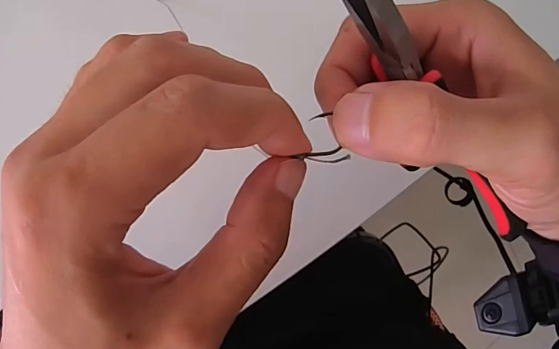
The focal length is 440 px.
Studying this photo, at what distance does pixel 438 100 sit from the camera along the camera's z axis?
10.4cm

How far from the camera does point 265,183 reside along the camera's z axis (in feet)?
0.406

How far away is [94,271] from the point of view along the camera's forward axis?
94 millimetres

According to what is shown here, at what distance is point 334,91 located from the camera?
13.5 centimetres

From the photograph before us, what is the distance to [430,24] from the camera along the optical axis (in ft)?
0.428

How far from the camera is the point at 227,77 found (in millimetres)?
116

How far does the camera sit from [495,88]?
0.126 meters

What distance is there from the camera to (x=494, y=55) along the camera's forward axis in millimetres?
124

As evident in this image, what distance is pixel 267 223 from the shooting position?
120mm
